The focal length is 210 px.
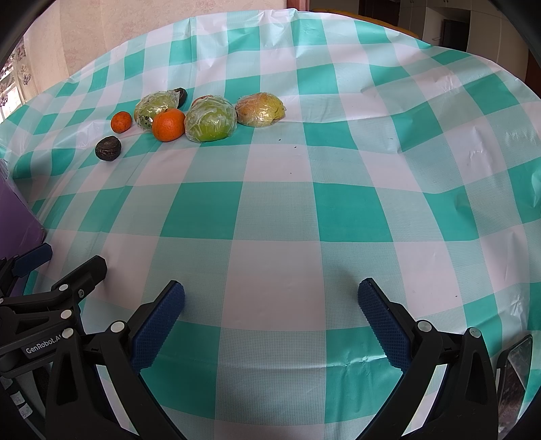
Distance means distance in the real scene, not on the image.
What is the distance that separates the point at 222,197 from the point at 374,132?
18.9 centimetres

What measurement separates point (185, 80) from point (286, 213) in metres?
0.320

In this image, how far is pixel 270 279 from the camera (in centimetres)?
12.0

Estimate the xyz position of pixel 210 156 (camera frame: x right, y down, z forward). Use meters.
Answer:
(-0.062, -0.068, 0.194)

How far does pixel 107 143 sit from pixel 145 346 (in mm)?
267

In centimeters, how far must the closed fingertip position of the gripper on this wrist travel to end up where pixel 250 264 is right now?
1.9

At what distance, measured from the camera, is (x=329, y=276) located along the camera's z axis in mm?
120

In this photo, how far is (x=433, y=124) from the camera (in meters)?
0.156

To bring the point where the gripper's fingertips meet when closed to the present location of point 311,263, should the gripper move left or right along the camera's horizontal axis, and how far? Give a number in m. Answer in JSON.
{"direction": "right", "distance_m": 0.023}

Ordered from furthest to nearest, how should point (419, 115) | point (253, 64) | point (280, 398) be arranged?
point (253, 64) > point (419, 115) > point (280, 398)

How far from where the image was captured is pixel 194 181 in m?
0.173

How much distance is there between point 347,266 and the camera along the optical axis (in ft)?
0.406

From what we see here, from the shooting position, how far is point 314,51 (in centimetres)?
24.2

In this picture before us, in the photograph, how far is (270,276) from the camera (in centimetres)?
12.2

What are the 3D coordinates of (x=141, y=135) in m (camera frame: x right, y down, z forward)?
(-0.190, -0.129, 0.239)

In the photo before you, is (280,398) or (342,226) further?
(342,226)

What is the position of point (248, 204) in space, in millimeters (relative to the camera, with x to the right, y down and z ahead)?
(-18, -15, 155)

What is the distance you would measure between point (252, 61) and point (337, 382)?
1.312 feet

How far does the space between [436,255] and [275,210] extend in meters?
0.133

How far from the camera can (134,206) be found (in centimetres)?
15.7

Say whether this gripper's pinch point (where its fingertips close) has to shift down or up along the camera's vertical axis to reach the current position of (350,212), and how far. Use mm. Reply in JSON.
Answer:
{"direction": "up", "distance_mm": 45}

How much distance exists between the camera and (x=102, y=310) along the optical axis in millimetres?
101

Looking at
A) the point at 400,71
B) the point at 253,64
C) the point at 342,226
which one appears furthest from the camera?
the point at 253,64

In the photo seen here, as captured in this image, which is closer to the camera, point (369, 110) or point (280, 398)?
point (280, 398)

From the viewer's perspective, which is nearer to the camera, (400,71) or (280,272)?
(280,272)

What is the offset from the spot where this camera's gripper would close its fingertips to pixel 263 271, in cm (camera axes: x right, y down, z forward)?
(-0.6, -0.8, -0.6)

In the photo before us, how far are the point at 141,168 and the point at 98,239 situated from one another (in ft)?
0.301
